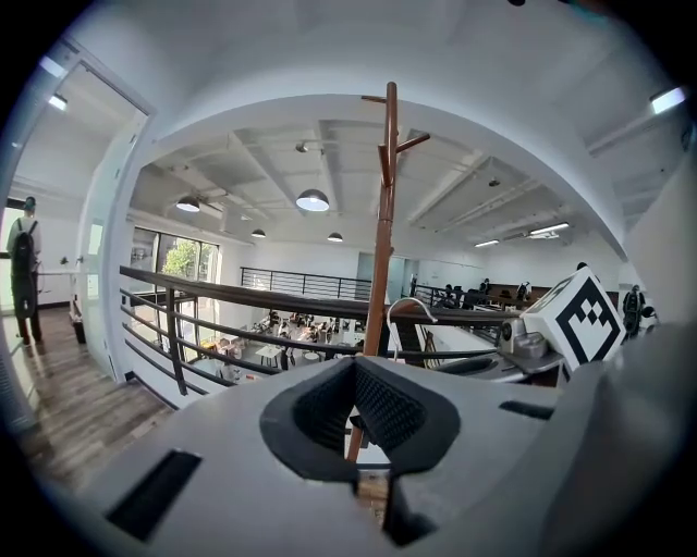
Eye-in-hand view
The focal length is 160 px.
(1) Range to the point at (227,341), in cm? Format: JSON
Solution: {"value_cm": 498.4}
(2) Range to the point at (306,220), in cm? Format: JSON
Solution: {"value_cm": 576.0}
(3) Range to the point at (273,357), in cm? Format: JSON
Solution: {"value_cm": 482.9}
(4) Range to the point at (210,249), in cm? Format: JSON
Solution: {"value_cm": 500.1}
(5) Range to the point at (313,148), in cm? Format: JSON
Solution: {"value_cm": 245.7}
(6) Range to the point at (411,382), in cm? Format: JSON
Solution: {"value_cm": 6.5}
